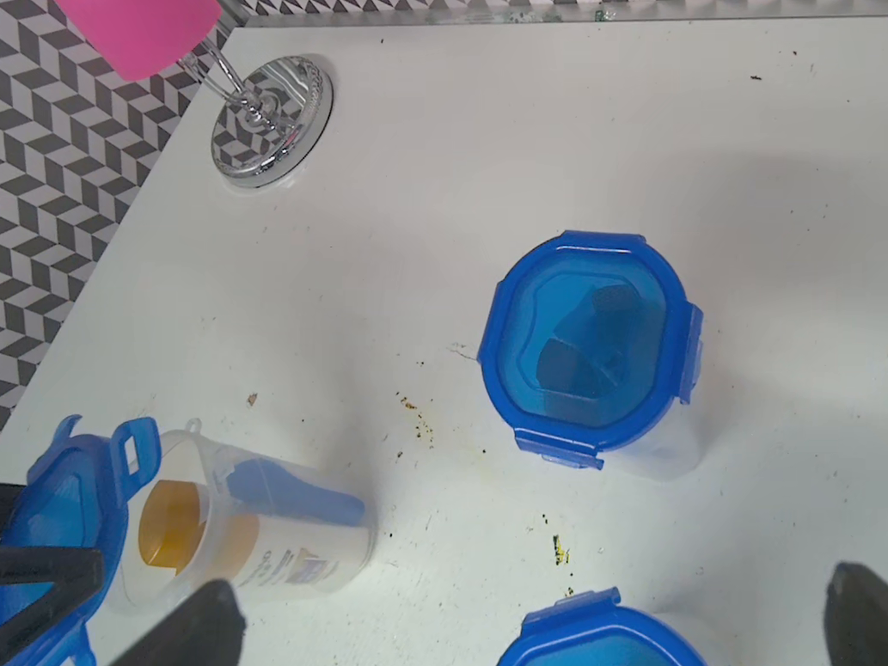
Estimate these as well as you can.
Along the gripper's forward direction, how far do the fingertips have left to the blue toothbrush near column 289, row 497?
173 millimetres in the pointing direction.
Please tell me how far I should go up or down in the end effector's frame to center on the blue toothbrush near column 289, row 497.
It's 158 millimetres down in the gripper's frame.
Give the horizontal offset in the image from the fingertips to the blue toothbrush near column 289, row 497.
Close to 119 millimetres to the left.
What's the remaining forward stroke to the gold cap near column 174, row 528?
The gold cap near column 174, row 528 is 157 millimetres ahead.
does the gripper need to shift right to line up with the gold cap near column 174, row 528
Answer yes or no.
no
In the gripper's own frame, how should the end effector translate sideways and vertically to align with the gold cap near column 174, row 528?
Shift 178 millimetres to the left and 164 millimetres down.
